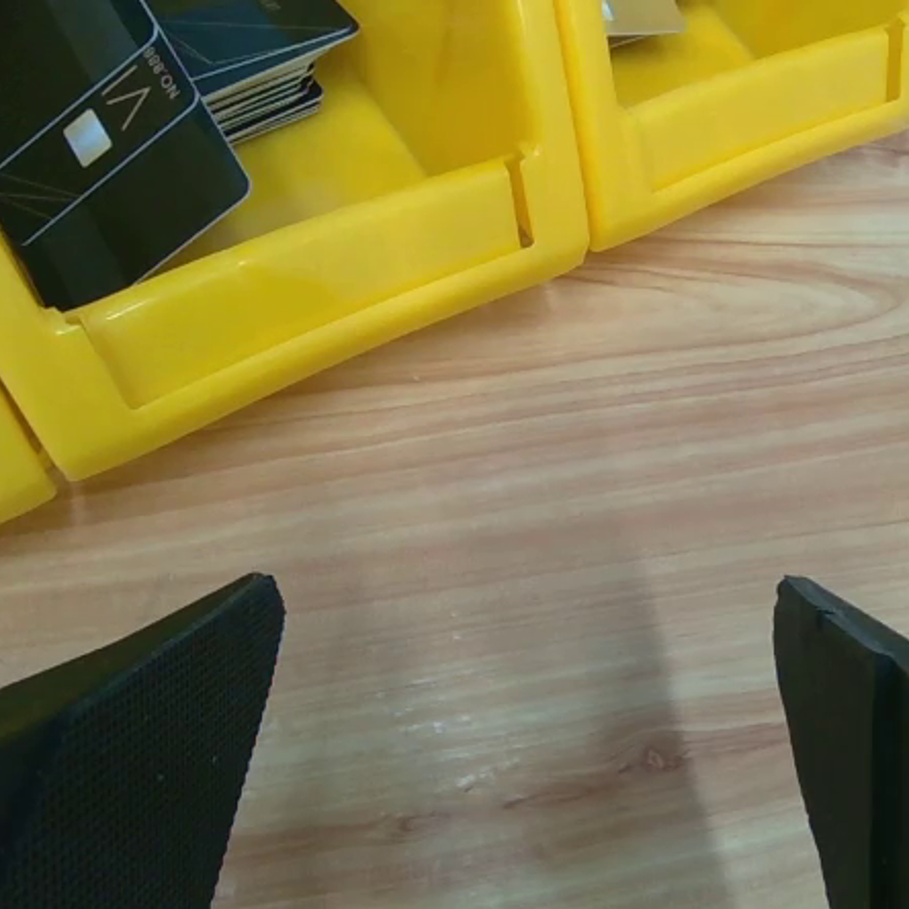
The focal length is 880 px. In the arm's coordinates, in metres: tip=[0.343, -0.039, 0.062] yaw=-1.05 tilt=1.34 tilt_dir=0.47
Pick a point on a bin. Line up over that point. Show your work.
Bin: pixel (717, 103)
Where the gripper would land: (490, 670)
Offset right in the image ~ 0.041 m
Offset up in the image ~ 0.124 m
Image right, in the arm's axes = (cos(yaw), sin(yaw)) = (cos(-1.05), sin(-1.05)) = (0.498, -0.867)
Image up, in the arm's axes = (-sin(yaw), cos(yaw)) = (0.867, 0.498)
Move = offset right * image right + offset up * image up = 0.041 * (0.498, -0.867) + 0.124 * (0.867, 0.498) = (0.128, 0.026) m
Target = tip + move = (0.343, -0.039) + (0.128, 0.026) = (0.471, -0.013) m
Length of the move = sqrt(0.128**2 + 0.026**2) = 0.131 m
Lined up before moving (within 0.02 m)? 0.131 >= 0.02, so no
